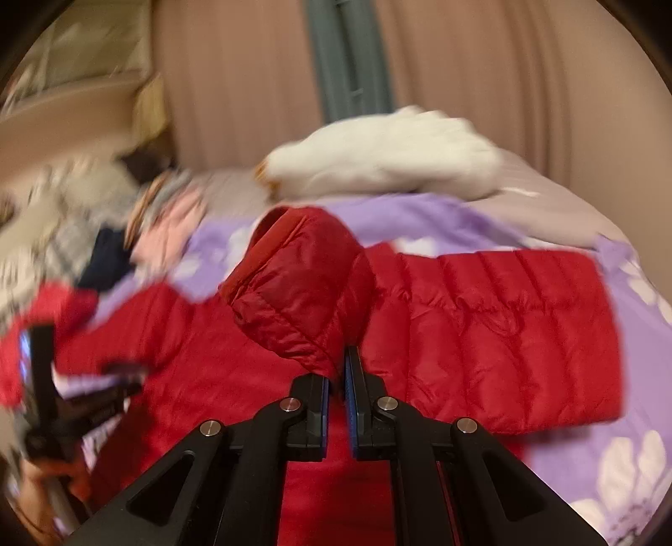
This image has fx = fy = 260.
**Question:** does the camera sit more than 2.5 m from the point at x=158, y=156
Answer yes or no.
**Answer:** no

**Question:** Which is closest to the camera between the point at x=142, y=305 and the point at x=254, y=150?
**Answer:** point at x=142, y=305

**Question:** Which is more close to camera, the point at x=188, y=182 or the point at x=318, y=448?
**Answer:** point at x=318, y=448

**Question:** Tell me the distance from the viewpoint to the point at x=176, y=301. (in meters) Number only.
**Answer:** 0.347

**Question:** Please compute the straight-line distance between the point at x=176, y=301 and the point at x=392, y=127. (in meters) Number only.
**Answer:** 0.557

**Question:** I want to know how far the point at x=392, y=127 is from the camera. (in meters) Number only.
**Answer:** 0.495

